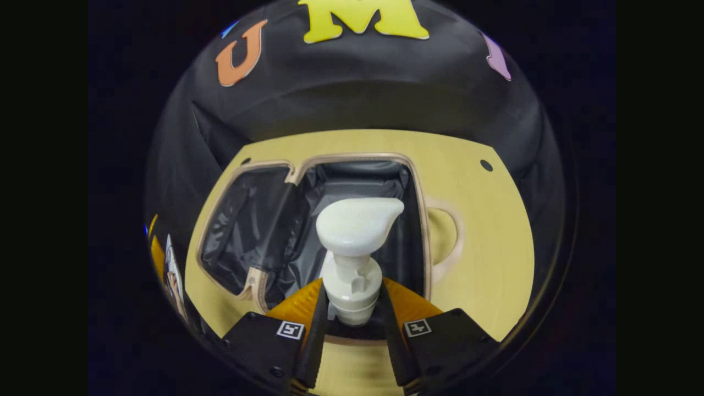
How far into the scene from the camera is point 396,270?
0.25 meters

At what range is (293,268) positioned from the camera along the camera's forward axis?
0.851 ft

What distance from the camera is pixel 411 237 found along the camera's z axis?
0.26 metres

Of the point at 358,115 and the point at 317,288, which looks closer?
the point at 317,288

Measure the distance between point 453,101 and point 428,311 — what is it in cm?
60.0

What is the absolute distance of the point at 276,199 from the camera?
0.971 ft

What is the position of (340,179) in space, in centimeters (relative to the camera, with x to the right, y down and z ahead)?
(-2.8, -5.4, 36.7)

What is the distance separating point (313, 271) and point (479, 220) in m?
0.37

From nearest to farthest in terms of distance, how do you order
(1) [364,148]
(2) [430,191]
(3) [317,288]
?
(3) [317,288] < (2) [430,191] < (1) [364,148]

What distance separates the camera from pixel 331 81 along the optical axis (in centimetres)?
38.3

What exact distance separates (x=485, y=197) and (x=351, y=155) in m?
0.35

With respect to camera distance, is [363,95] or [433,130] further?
[433,130]

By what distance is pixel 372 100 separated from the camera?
1.442ft

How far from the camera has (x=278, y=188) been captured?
1.033 feet

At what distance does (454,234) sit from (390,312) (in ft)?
0.92

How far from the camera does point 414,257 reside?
0.747 ft

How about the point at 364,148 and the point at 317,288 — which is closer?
the point at 317,288

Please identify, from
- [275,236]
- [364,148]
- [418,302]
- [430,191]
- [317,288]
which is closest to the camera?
[418,302]

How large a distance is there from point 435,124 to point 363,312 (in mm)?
611

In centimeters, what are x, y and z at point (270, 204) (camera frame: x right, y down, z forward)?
(-15.4, 0.6, 29.1)

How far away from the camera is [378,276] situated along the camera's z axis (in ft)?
0.39

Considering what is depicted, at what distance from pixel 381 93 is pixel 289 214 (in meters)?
0.45

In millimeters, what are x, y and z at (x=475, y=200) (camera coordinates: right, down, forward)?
(299, -4, 347)
